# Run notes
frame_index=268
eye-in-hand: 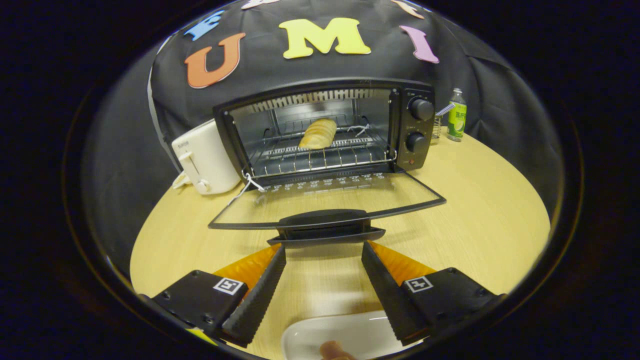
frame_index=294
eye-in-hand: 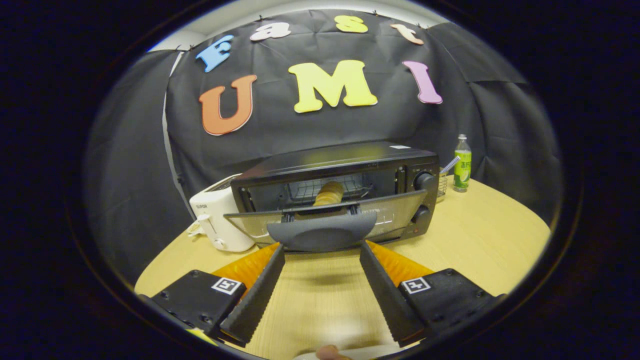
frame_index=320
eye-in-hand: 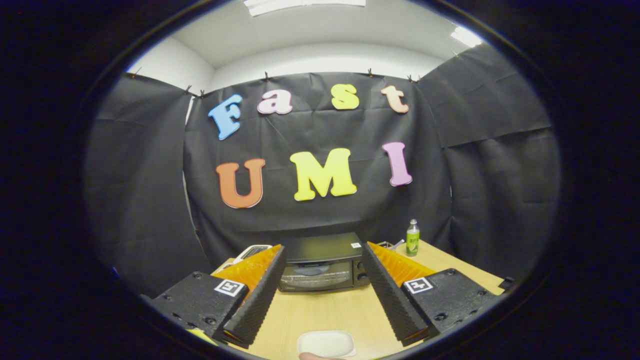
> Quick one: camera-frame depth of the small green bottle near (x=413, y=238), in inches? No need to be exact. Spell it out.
twenty-four inches
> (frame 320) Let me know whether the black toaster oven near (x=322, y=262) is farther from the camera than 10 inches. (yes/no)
yes
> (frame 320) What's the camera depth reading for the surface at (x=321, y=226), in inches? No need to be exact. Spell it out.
thirty-three inches
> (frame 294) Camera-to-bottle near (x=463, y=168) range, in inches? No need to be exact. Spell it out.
fifteen inches
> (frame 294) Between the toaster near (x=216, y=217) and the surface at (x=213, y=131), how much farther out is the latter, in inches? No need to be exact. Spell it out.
twelve inches
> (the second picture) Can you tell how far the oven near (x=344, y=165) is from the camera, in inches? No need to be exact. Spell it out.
eight inches
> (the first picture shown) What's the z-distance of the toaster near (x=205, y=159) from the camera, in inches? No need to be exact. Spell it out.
nine inches
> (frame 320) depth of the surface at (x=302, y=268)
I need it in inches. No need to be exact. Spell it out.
seventeen inches
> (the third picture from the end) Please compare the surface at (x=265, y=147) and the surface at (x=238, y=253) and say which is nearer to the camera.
the surface at (x=238, y=253)
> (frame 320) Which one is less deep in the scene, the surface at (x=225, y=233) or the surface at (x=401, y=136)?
the surface at (x=225, y=233)
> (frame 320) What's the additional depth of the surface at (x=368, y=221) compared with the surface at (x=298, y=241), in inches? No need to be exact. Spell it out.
ten inches
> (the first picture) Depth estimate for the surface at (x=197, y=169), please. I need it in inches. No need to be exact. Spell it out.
ten inches
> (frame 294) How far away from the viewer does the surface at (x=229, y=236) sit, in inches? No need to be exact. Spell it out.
eleven inches
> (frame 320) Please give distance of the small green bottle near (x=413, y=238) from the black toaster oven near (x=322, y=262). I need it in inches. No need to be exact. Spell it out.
seventeen inches
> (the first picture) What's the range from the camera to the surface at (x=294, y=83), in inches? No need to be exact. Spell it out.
six inches
